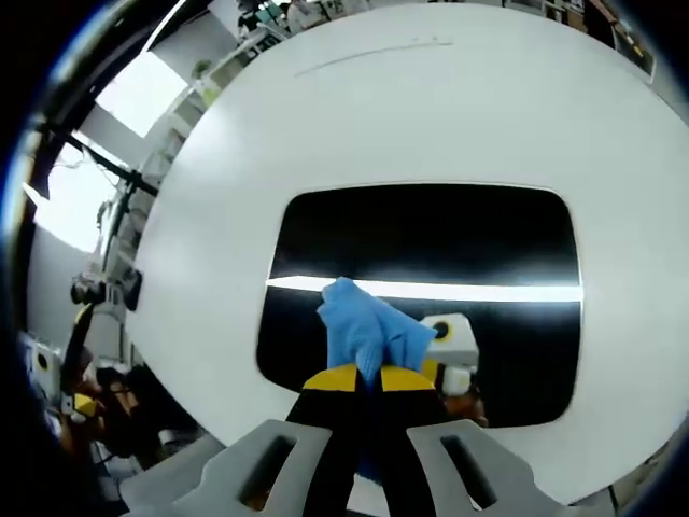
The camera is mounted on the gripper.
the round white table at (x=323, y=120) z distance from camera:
0.225m.
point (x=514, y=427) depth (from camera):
0.086m.
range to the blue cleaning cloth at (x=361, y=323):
0.112m.
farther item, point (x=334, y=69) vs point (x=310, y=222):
Point (x=334, y=69).
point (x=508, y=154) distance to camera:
0.139m.
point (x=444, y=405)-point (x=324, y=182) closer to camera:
Point (x=444, y=405).
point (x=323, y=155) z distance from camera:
0.203m.
